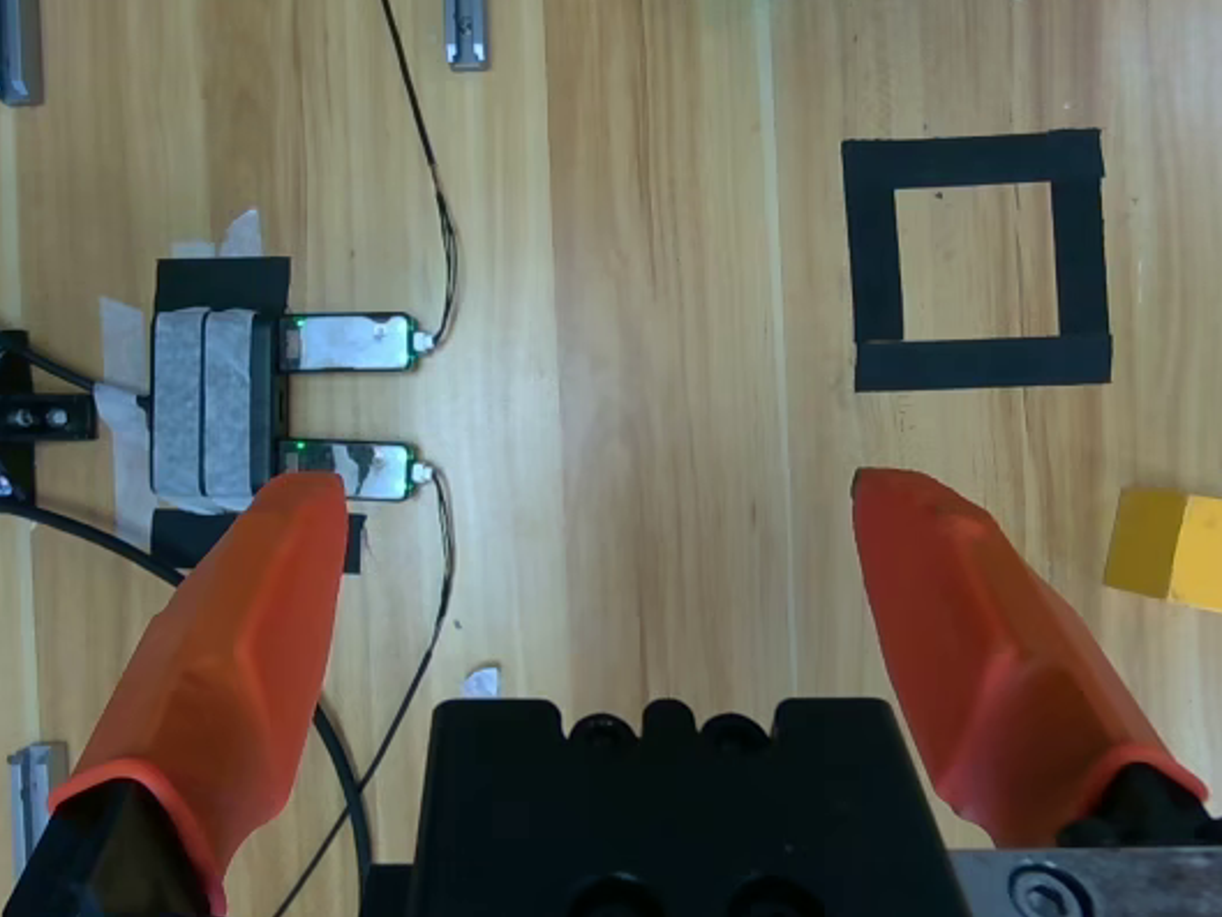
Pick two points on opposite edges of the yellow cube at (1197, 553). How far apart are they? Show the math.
Physical size ≈ 4.0 cm
Endpoints: (1186, 607), (1209, 498)
Size in pixels = √((1209 − 1186)² + (607 − 498)²) = 111 px
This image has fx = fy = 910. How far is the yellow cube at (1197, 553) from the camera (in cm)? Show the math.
Depth = focal length × physical size ÷ size in pixels = 910 × 4.0 ÷ 111 = 32.8 cm
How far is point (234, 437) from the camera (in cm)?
35.5
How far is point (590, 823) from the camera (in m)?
0.072
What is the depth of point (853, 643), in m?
0.366
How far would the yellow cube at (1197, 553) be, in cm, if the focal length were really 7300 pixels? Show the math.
Depth = focal length × physical size ÷ size in pixels = 7300 × 4.0 ÷ 111 = 263.1 cm
